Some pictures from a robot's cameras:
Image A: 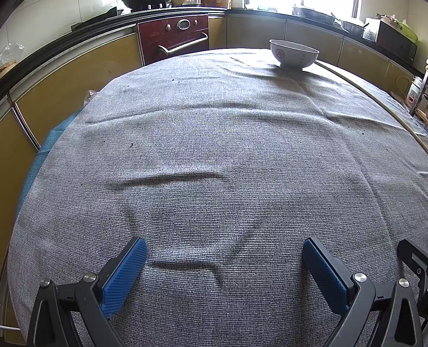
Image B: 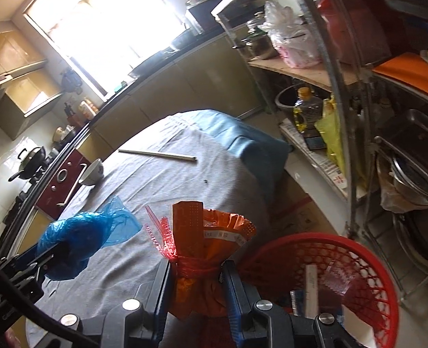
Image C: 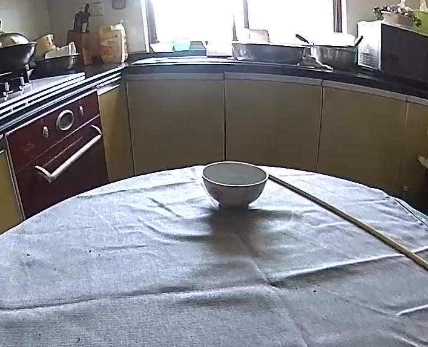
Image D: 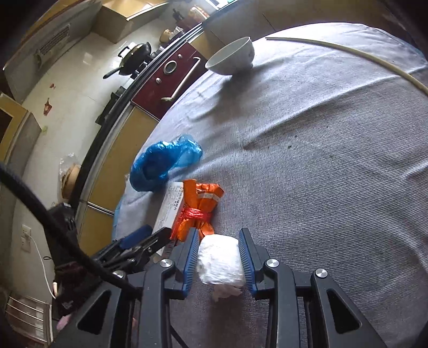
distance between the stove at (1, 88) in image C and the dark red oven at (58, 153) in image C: 25.8 cm.
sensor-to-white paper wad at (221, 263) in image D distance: 10.2 cm.
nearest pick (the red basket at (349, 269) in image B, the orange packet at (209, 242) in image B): The orange packet.
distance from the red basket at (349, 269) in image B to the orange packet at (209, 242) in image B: 21.3 cm.
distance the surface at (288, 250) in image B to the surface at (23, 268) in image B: 33.9 cm.
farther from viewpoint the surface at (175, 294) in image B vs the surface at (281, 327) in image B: The surface at (175, 294) in image B.
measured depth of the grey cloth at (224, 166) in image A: 15.4 cm.
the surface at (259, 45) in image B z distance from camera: 74.6 cm.
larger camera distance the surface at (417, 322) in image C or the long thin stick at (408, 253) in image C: The long thin stick at (408, 253) in image C.
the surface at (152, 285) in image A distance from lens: 9.5 cm.
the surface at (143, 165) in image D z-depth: 24.3 cm.
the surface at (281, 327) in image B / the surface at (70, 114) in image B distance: 242.8 cm.
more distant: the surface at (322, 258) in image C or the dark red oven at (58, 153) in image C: The dark red oven at (58, 153) in image C.
